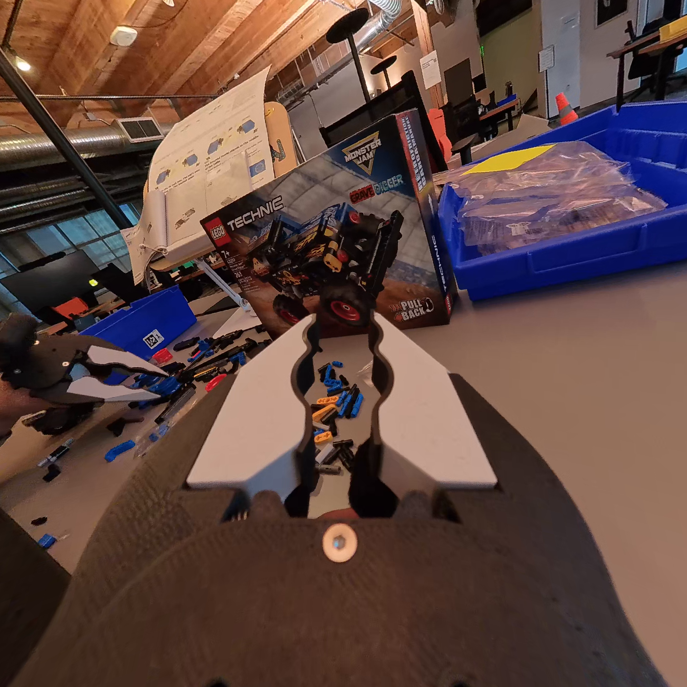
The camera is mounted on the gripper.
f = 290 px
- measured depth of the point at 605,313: 0.23 meters.
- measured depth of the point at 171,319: 0.70 meters.
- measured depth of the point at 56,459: 0.40 meters.
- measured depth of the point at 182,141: 0.59 meters.
